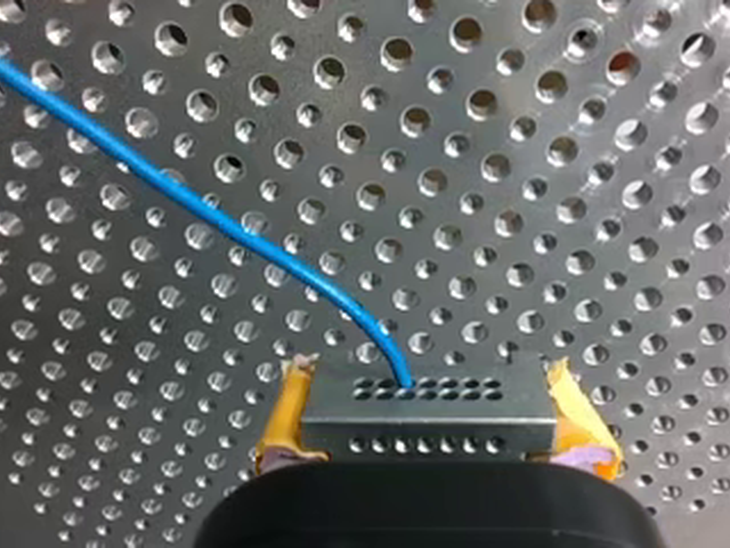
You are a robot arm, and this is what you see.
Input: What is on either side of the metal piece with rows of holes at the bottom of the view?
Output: Torn-looking yellow-orange material with some purple
Input: Estimate how far from the lens pixel 28,293 is. (Unit: inches)
Output: ~10.0 inches
Input: please estimate depth for pixel 580,259
(Unit: inches)
Output: ~9.0 inches
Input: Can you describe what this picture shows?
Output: A blue cable runs across a shiny metal surface full of holes to a grey perforated metal piece, which has yellow-orange material at its sides and a black rounded part in front of it.
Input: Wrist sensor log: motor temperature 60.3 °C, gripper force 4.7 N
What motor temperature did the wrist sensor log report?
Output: 60.3 °C
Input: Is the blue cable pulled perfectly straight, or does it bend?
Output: It bends, curving downward toward one end.
